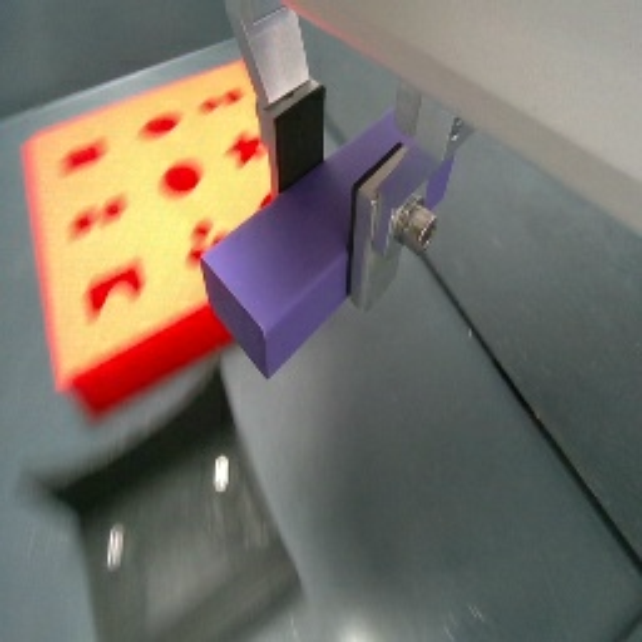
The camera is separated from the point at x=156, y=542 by 26.2 centimetres.
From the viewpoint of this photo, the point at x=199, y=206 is 33.9 centimetres away.
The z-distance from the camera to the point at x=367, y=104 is 42.9 centimetres.
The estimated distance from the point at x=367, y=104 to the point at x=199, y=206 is 21.0 centimetres.
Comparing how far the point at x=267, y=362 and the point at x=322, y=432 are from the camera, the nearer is the point at x=267, y=362.
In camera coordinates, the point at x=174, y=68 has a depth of 52.3 centimetres.
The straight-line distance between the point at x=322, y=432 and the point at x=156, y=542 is 12.9 centimetres.
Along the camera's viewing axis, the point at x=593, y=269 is 28.2 centimetres out.
